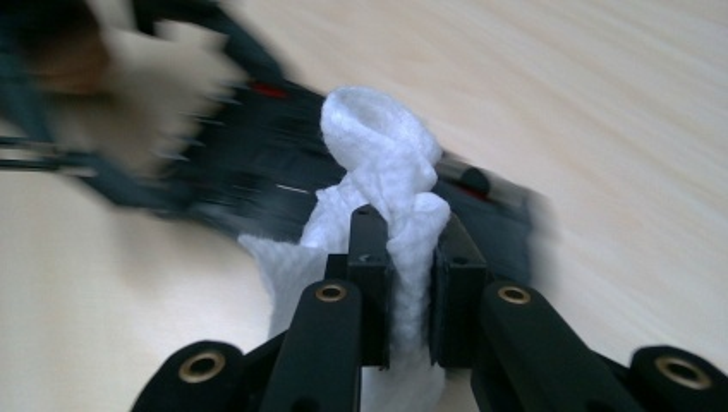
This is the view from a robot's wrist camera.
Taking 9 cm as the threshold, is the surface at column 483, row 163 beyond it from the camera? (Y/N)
Y.

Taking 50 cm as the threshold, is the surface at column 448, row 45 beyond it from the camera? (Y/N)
N.

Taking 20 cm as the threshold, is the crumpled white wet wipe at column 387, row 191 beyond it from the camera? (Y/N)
N.

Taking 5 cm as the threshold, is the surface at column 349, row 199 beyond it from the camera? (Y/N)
Y.

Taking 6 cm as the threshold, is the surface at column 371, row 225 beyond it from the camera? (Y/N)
Y.

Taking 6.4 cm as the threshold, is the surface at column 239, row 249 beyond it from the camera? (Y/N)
Y.

